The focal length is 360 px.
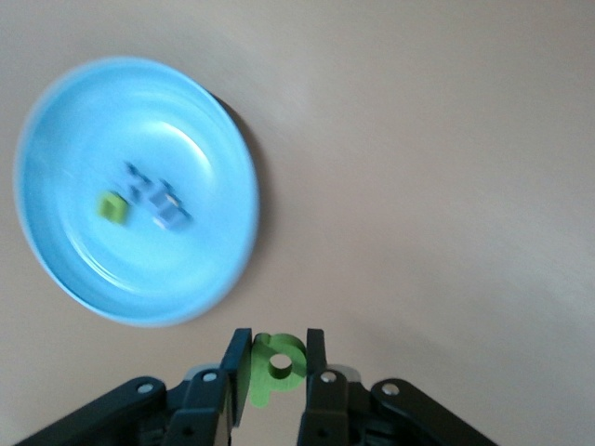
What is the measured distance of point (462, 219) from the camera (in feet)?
0.834

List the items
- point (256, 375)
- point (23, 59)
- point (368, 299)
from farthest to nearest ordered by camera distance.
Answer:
point (23, 59) > point (368, 299) > point (256, 375)

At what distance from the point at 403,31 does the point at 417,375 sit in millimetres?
251

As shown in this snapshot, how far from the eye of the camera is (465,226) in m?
0.254

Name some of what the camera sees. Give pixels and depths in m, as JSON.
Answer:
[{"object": "green letter", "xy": [113, 207], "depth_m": 0.293}, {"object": "blue plate", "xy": [74, 122], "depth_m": 0.281}]

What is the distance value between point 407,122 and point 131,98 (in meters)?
0.206

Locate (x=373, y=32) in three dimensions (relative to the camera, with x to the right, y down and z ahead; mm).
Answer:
(50, -134, 247)

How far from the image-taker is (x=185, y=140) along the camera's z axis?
276 mm

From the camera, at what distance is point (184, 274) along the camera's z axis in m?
0.289

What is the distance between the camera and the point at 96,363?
326 millimetres

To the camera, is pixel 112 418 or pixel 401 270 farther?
pixel 401 270

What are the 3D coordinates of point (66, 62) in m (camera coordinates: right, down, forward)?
(-0.190, -0.134, 0.290)

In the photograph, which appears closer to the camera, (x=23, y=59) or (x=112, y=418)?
(x=112, y=418)

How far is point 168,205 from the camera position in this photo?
28.4 centimetres

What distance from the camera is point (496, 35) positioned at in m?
0.235

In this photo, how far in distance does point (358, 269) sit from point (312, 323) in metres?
0.057

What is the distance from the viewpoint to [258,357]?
0.145m

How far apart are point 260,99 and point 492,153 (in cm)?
16.8
